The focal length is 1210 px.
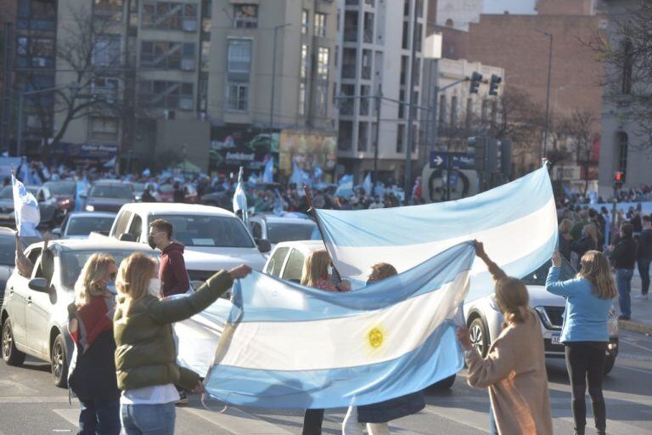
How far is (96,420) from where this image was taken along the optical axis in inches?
301

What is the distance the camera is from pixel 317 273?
31.3ft

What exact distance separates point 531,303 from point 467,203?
20.2 ft

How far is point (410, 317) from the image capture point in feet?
25.1

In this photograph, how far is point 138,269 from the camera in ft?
21.9

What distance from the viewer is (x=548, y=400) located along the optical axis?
727 cm

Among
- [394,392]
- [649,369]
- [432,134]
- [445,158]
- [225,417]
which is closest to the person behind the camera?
[394,392]

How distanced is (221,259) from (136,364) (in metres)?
10.7

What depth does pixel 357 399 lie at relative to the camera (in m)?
7.49

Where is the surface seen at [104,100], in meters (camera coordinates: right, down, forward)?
(-12.21, -6.45, 66.56)

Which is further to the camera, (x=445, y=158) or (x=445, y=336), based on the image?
(x=445, y=158)

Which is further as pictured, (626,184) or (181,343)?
(626,184)

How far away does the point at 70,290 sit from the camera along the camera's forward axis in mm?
12617

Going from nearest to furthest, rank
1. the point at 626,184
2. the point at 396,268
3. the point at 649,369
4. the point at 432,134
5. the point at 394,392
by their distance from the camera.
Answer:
the point at 394,392 → the point at 396,268 → the point at 649,369 → the point at 432,134 → the point at 626,184

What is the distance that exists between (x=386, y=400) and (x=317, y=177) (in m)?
60.1

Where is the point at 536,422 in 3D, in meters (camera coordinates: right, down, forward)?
(1.25, 1.21, 7.12)

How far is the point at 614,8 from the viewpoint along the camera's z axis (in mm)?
49438

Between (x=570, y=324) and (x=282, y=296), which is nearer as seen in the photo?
(x=282, y=296)

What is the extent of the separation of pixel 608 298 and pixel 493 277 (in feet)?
8.26

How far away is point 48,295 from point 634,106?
59.8ft

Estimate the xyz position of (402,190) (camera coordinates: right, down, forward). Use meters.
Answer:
(3.82, -1.33, 59.88)

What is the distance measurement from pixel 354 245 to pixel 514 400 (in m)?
2.80

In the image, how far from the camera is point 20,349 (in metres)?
13.7
